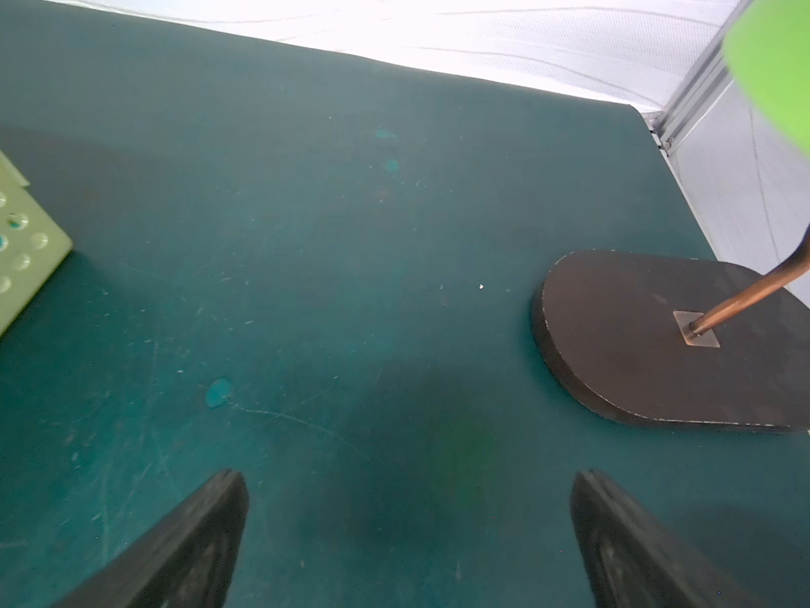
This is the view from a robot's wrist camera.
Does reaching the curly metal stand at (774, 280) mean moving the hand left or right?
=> Right.
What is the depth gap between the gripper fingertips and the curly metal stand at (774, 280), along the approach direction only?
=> 0.112 m.
